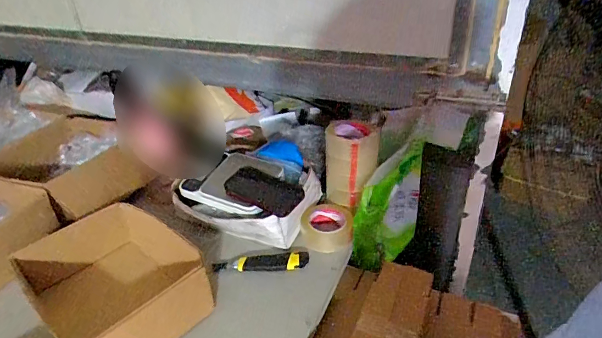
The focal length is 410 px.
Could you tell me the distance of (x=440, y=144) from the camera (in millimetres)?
797

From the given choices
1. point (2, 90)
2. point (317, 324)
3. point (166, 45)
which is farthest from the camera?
point (2, 90)

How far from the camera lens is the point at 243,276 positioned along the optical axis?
2.553ft

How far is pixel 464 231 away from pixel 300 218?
1.185 ft

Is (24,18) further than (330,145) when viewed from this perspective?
Yes

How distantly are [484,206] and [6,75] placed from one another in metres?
1.512

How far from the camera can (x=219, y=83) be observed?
1.099 m

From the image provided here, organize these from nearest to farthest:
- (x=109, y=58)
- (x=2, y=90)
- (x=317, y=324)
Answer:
(x=317, y=324), (x=109, y=58), (x=2, y=90)

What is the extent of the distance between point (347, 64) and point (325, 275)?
1.367 ft

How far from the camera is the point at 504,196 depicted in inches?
33.65

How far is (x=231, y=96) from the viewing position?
4.517ft

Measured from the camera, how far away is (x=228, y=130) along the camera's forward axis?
1.406 m

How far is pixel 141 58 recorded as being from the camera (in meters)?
1.108

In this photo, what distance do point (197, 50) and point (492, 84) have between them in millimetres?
673

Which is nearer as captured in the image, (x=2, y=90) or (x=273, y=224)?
(x=273, y=224)

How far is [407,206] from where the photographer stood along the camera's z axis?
0.936 m

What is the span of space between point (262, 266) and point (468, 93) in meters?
0.506

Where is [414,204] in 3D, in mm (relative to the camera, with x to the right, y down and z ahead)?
(264, 83, 943)

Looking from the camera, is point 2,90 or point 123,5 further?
point 2,90

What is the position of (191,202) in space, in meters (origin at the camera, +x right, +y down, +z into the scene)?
(-0.241, 0.073, 0.896)

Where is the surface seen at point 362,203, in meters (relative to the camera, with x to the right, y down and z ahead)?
(0.127, 0.072, 0.836)

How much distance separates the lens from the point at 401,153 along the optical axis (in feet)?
2.669

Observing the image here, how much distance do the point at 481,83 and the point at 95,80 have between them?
1.216 meters
